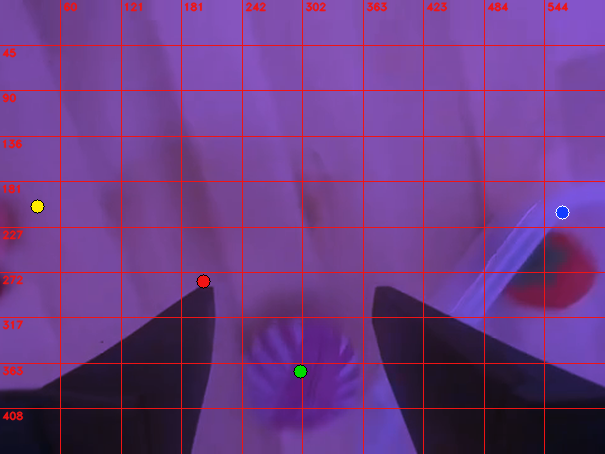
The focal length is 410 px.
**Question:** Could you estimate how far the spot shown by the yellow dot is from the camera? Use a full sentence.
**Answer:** Looking through the camera, the spot shown by the yellow dot is about 0.182 meters away.

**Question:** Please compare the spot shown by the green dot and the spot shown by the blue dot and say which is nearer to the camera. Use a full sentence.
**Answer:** Of the spot shown by the green dot and the spot shown by the blue dot, the one in front from the camera's view is the spot shown by the green dot.

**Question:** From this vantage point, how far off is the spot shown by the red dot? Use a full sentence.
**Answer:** The spot shown by the red dot has a depth from the camera of 0.202 meters.

